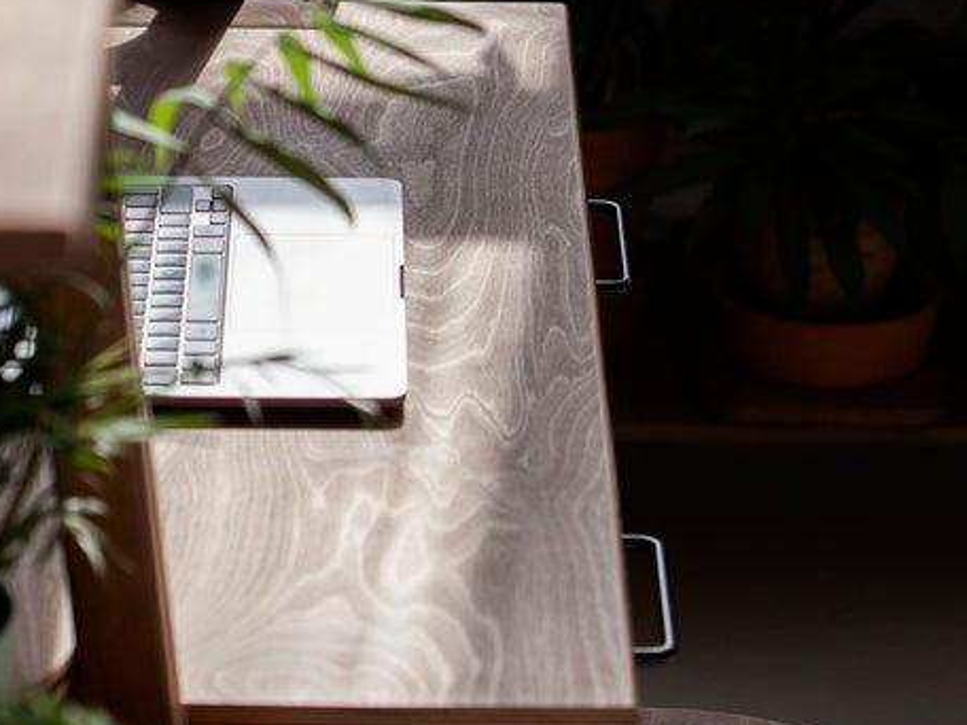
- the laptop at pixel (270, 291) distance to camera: 2.63 metres
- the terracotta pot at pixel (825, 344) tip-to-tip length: 0.21 metres
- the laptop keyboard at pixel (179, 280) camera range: 2.64 metres
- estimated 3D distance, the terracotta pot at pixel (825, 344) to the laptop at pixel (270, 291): 1.45 metres
